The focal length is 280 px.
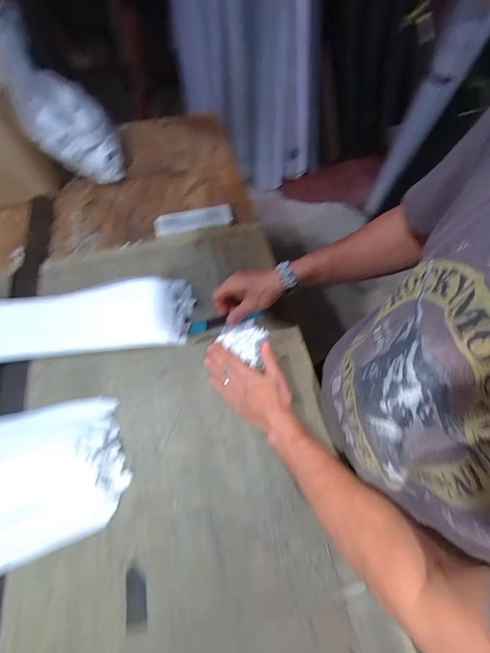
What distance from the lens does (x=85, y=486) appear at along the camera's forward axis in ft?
1.37

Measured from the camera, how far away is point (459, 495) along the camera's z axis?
218 millimetres

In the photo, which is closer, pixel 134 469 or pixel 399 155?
pixel 134 469

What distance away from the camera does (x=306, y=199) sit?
71.60 inches

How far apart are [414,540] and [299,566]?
0.21 m

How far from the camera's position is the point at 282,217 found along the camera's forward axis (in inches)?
69.69

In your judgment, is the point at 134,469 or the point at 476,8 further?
the point at 476,8

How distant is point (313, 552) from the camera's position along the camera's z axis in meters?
0.39

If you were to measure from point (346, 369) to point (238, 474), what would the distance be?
0.24 meters

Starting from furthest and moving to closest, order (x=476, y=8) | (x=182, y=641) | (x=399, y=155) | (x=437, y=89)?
(x=399, y=155) → (x=437, y=89) → (x=476, y=8) → (x=182, y=641)

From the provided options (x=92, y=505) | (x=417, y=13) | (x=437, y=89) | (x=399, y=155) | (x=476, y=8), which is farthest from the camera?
(x=417, y=13)

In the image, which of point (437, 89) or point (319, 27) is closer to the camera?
point (437, 89)

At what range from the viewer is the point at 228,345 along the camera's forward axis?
1.726ft

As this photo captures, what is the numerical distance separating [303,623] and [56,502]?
373 mm

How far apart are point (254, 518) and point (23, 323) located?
537 mm

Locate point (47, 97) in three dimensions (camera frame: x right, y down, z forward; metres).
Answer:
(-0.526, -0.609, 0.738)

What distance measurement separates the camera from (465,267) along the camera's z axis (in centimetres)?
20.5

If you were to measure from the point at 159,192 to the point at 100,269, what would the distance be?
1.007 feet

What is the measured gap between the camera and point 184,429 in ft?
1.53

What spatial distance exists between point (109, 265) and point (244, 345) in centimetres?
37.5

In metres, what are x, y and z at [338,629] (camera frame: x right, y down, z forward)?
(0.118, 0.381, 0.349)

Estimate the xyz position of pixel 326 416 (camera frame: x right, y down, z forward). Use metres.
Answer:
(0.136, 0.149, 0.461)

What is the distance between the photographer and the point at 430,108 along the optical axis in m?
1.11
